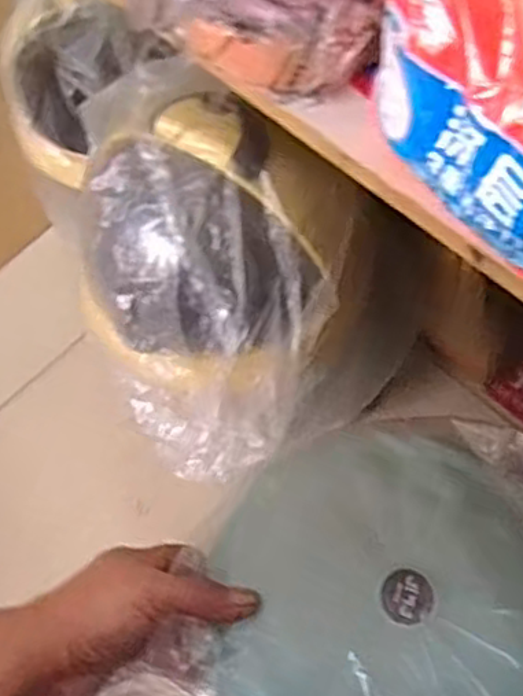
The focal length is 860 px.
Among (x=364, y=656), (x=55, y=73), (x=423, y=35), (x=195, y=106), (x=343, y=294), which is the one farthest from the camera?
(x=55, y=73)

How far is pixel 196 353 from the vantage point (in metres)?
0.605

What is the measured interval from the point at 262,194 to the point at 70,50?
28.3 cm

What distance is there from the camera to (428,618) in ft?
1.584

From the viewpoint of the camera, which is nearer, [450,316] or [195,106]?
[195,106]

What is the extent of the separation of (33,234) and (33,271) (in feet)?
0.175

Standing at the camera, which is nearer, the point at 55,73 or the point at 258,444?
the point at 258,444

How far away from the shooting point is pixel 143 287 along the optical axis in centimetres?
59.4

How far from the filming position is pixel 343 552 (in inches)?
19.64

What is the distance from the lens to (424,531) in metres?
0.511

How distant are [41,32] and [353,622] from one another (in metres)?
0.546

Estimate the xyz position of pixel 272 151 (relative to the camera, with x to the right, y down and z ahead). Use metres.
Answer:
(0.008, -0.134, 0.581)

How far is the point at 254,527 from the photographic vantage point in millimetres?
509

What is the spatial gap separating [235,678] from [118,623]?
0.244 ft

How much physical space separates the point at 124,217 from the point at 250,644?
0.291 metres

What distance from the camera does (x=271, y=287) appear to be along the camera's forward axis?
0.582 metres

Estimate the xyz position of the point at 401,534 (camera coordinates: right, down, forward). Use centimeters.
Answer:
(8.3, 11.0, 51.1)

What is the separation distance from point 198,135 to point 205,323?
128mm

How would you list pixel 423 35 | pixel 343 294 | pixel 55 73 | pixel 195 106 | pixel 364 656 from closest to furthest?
pixel 423 35
pixel 364 656
pixel 195 106
pixel 343 294
pixel 55 73

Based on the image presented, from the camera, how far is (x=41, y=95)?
2.494 feet

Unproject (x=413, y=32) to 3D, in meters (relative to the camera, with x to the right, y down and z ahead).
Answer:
(0.066, -0.136, 0.362)

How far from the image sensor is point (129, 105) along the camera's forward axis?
626 millimetres
